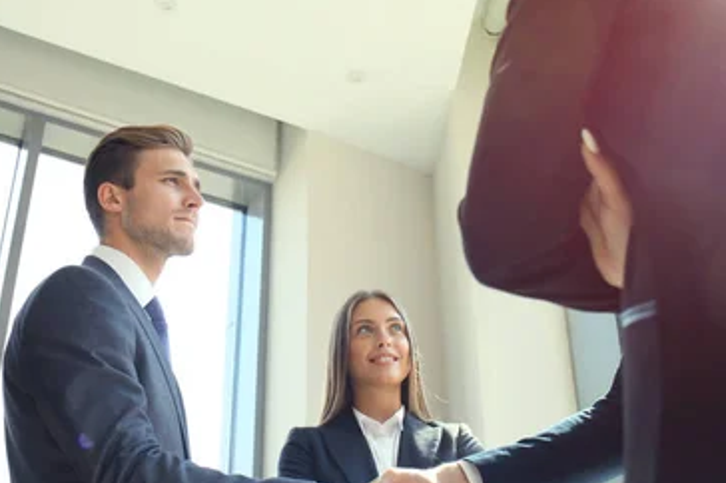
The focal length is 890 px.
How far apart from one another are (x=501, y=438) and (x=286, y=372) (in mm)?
951

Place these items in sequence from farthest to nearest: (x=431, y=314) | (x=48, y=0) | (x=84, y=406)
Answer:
(x=431, y=314)
(x=48, y=0)
(x=84, y=406)

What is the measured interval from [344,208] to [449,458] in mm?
2213

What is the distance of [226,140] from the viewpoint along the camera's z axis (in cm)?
435

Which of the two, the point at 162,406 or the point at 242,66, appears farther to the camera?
the point at 242,66

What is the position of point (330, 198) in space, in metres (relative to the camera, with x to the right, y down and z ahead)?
(-0.16, -0.20, 4.23)

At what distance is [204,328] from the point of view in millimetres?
4044

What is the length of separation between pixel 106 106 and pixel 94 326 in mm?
2870

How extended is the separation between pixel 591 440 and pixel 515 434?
8.55 ft

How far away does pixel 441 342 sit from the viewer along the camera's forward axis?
4.17 m

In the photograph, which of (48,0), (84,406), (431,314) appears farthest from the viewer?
(431,314)

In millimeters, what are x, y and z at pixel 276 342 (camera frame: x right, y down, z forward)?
(-393, 456, 4011)

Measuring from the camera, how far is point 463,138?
13.8 feet

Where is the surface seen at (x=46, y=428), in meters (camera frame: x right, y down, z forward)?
(-0.49, 0.29, 1.35)

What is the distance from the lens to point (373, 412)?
2.37 metres

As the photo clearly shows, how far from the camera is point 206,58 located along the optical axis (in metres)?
3.89

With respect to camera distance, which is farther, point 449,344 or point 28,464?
point 449,344

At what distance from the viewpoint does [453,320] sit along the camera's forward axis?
405 cm

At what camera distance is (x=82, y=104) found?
397cm

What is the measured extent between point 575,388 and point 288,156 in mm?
1762

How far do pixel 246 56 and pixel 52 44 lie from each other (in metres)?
0.91

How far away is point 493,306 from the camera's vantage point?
383 centimetres

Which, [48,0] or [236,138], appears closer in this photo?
[48,0]
